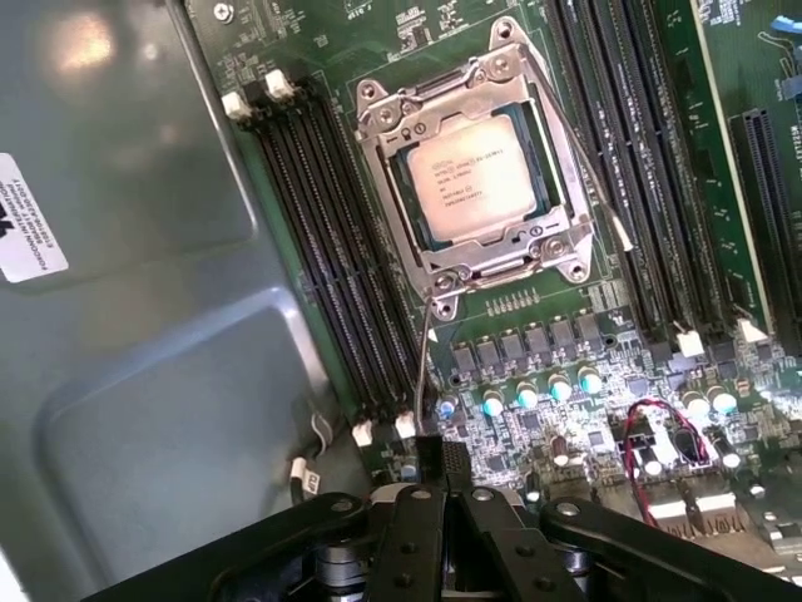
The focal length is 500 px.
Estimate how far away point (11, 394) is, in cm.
10.3
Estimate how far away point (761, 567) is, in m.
0.175
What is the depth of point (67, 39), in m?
0.144
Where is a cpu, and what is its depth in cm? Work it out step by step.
Position in the image: (483, 176)
Edges: (419, 200), (526, 160)
Size in the image = sqrt((526 - 419)^2 + (200 - 160)^2) = 114 px
True size: about 4.3 cm
Distance = focal length * true size / size in the image = 500 * 4.3 / 114 = 18.9 cm
